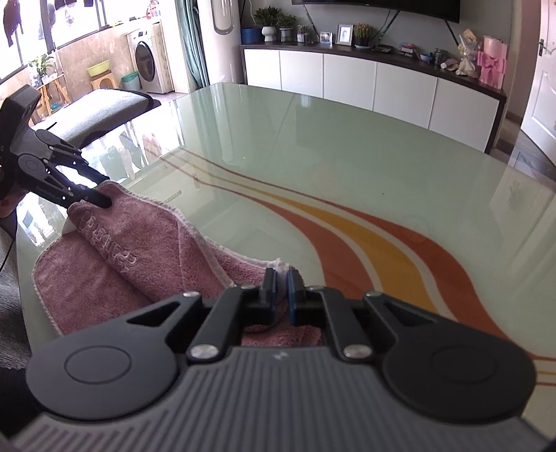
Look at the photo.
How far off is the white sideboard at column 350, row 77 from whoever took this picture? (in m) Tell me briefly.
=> Estimated at 1.399m.
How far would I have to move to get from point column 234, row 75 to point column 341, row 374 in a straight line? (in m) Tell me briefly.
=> Somewhere around 2.424m.
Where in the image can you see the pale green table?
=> column 350, row 155
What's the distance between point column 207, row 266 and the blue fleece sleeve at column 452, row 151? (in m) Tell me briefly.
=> I can't tell, because I don't see any blue fleece sleeve.
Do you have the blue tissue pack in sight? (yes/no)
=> no
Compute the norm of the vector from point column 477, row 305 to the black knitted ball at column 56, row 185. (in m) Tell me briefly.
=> I can't tell, because I don't see any black knitted ball.
